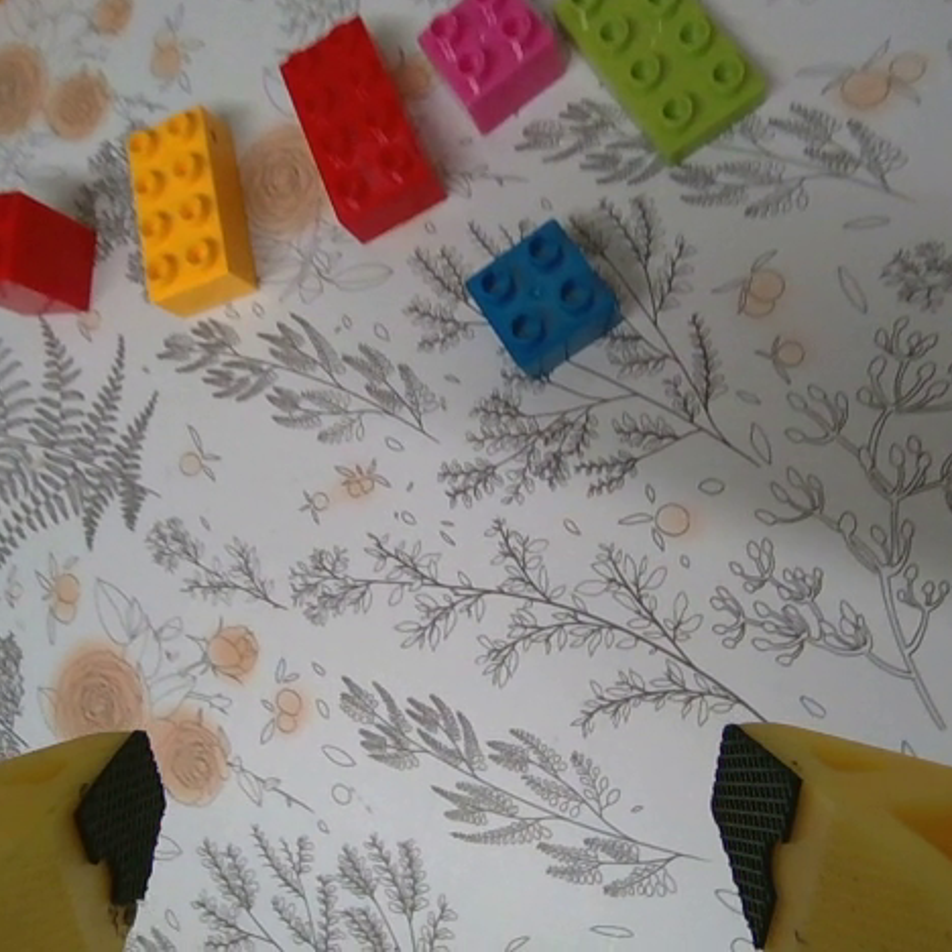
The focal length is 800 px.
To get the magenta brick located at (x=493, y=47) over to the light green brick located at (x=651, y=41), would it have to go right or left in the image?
Right
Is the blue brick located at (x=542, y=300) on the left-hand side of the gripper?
No
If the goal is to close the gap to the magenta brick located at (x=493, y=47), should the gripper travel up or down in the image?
Up
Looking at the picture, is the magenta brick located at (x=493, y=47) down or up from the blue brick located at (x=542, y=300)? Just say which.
Up
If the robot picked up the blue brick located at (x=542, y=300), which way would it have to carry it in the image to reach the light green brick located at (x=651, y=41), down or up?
Up
